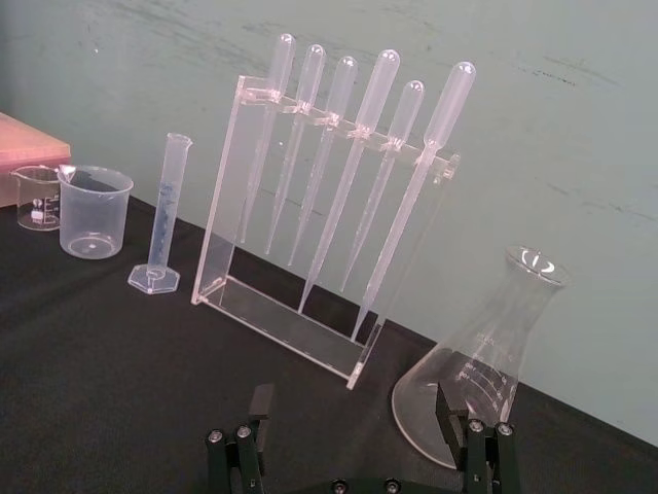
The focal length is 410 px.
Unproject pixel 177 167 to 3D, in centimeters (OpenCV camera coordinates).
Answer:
(-11.8, -6.5, 30.5)

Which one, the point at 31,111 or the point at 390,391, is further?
the point at 31,111

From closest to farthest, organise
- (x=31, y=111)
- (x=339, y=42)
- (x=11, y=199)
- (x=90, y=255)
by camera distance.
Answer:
(x=90, y=255) → (x=11, y=199) → (x=339, y=42) → (x=31, y=111)

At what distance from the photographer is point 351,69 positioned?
25.6 cm

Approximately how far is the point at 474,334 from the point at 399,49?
1.487ft

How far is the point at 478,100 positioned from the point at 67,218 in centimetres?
50.5

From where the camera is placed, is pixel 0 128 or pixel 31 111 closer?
pixel 0 128

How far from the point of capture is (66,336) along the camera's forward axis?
276mm

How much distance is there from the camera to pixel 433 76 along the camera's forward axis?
1.838 ft

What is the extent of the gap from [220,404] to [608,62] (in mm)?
572

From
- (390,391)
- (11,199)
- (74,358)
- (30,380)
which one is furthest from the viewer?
(11,199)

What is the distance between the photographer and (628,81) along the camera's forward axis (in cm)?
48.8

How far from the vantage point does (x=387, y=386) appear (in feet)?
1.085

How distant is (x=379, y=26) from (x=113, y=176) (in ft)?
1.362

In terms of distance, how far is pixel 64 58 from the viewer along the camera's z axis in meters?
0.769

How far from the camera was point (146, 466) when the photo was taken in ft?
0.716

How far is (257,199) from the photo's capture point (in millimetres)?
733

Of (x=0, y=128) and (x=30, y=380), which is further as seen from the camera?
(x=0, y=128)

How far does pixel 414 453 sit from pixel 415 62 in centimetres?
49.8

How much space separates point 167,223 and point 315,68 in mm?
168

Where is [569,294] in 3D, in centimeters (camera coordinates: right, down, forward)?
(34.6, 6.1, 59.0)

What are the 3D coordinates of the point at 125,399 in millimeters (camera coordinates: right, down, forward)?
(-128, 90, 248)

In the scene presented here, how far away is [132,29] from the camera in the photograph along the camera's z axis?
699mm
